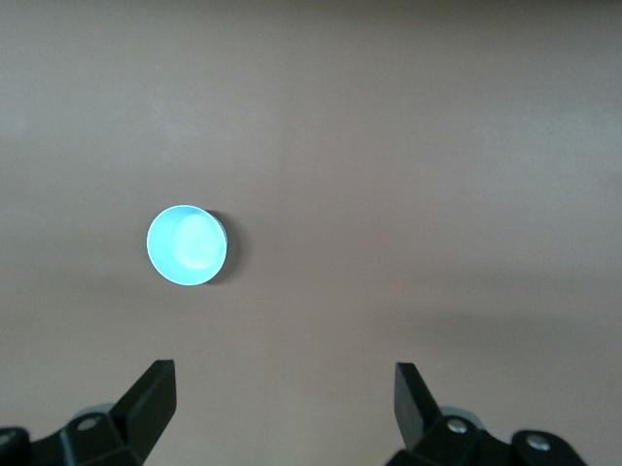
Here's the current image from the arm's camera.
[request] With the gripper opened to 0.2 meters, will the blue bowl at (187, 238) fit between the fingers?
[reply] Yes
